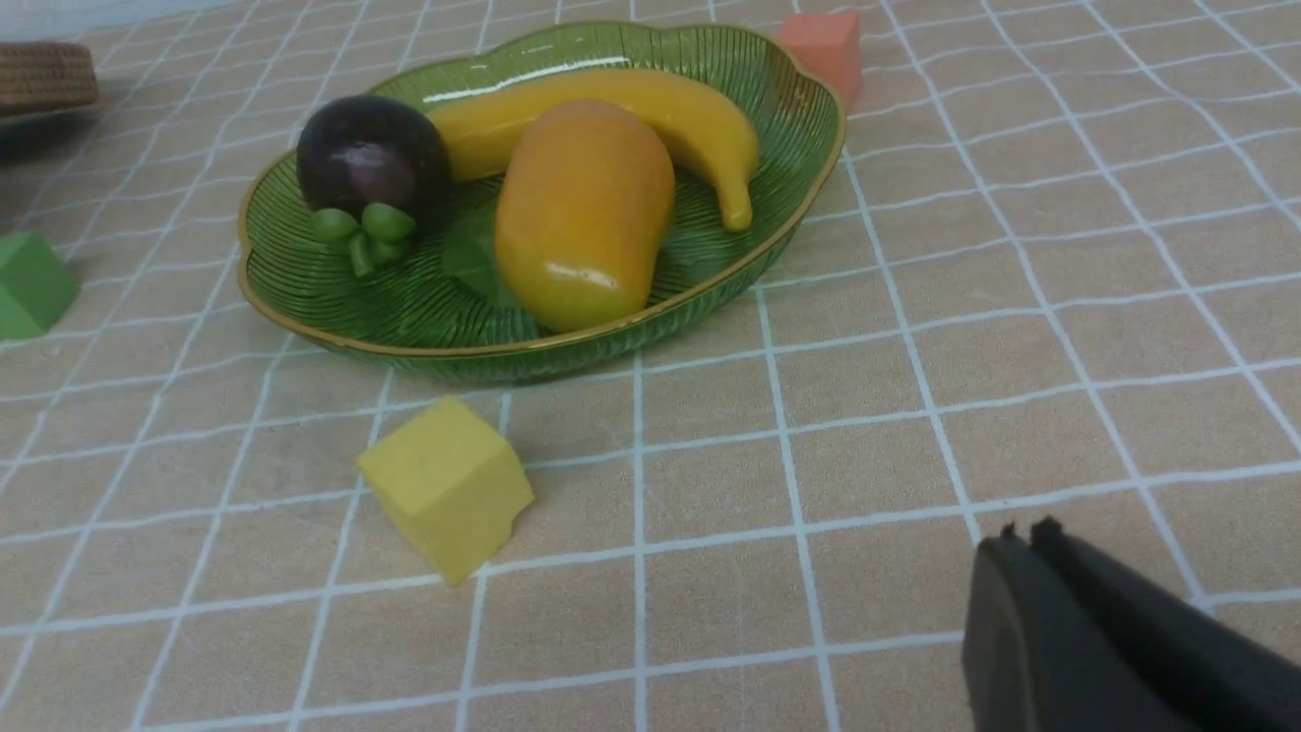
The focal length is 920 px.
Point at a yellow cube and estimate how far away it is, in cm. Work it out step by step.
Position in the image: (447, 487)
Opposite edges: (399, 427), (505, 543)
Size in pixels = √((505 − 399)² + (543 − 427)²) = 157 px
True size ≈ 4.7 cm
Distance = focal length × true size ÷ size in pixels = 920 × 4.7 ÷ 157 = 27.5 cm
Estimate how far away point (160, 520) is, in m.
0.32
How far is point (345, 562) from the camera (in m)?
0.29
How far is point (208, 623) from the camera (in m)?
0.28
